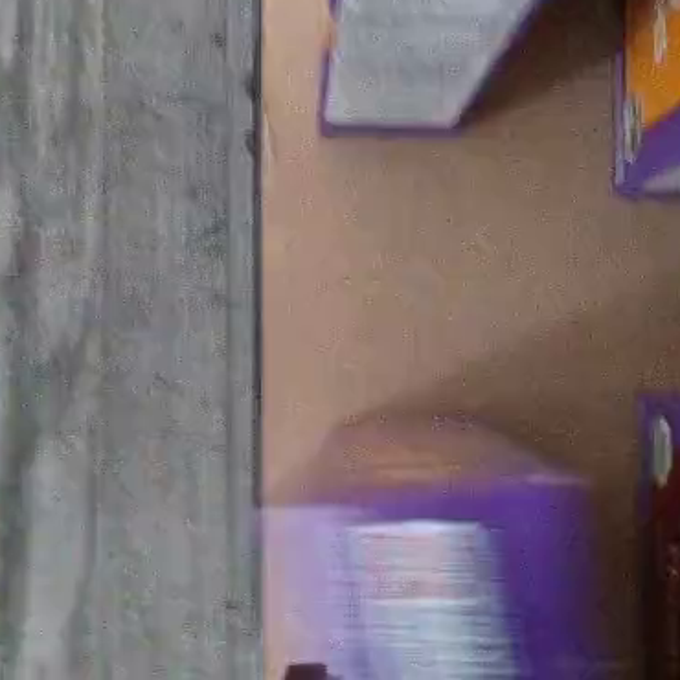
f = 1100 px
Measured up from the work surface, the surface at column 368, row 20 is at 5.1 in.
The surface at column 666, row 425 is 1.4 in above the work surface.
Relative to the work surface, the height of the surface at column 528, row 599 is 8.0 in.
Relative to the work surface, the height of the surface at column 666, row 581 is 1.5 in.
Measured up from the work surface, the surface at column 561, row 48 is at 0.0 in.
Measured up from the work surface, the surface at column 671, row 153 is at 2.4 in.
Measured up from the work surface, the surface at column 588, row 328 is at 0.0 in.
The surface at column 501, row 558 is 8.0 in above the work surface.
